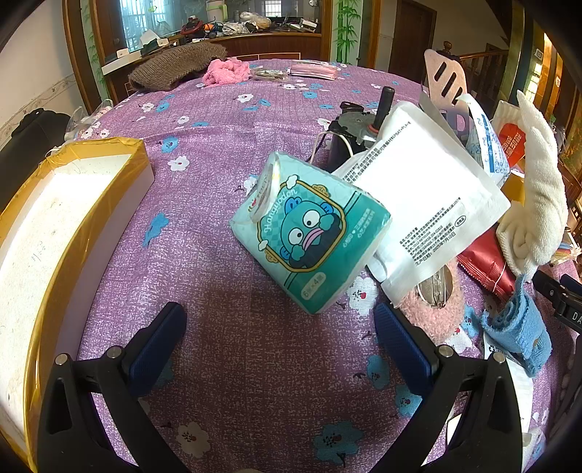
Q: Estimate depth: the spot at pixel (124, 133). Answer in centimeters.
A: 24.0 cm
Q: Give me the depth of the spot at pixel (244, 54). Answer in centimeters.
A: 75.5 cm
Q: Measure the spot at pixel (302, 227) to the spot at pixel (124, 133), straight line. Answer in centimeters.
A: 31.1 cm
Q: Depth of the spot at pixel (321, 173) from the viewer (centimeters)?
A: 9.4 cm
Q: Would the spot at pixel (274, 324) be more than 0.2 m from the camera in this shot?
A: nope
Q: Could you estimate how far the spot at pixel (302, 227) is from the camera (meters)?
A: 0.095 m
